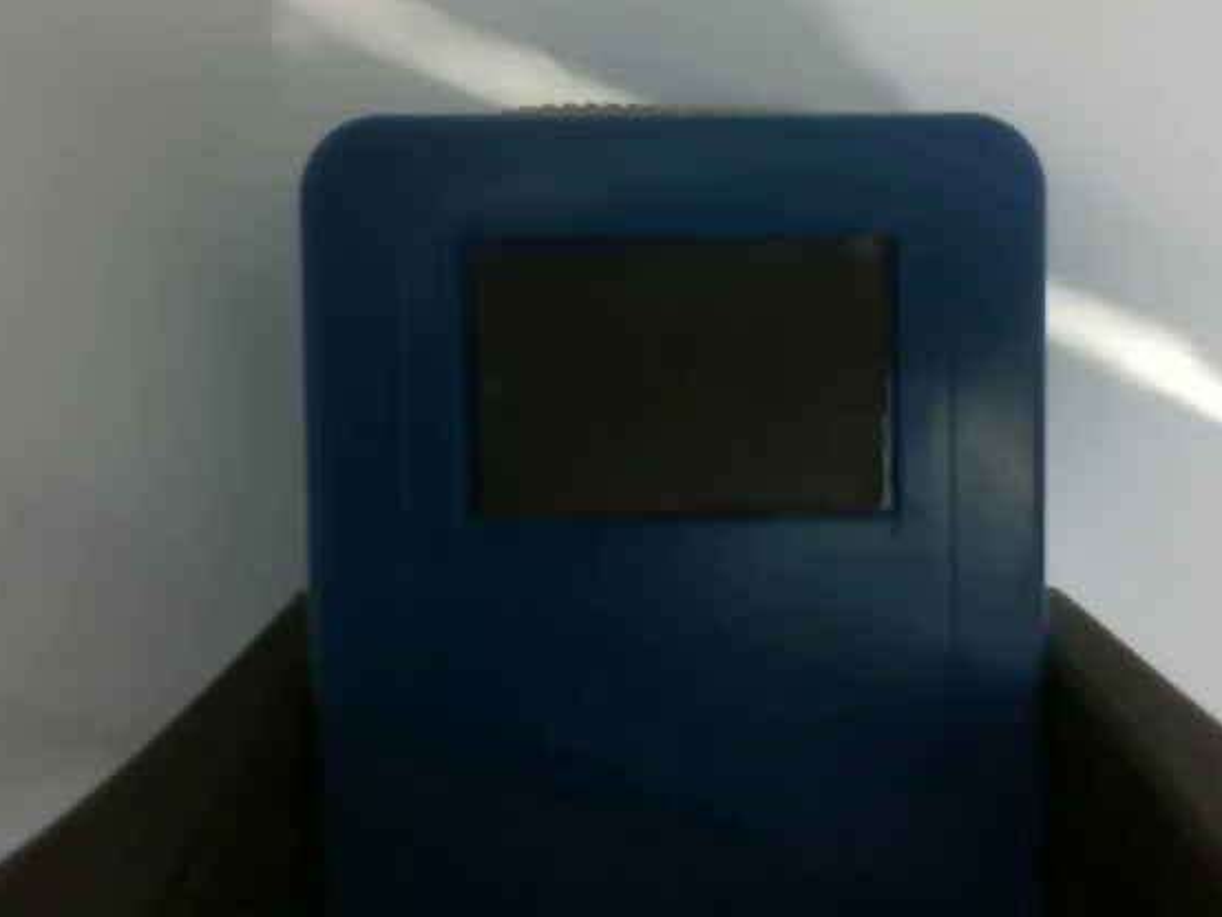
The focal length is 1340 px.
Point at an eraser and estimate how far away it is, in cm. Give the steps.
Pixel: (672, 520)
Edges: (308, 513), (1041, 513)
Apparent size = 1041 − 308 = 733 px
Physical size ≈ 5.2 cm
Depth = focal length × physical size ÷ apparent size = 1340 × 5.2 ÷ 733 = 9.5 cm
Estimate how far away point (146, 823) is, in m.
0.088
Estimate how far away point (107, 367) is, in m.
0.144
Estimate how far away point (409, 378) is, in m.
0.091
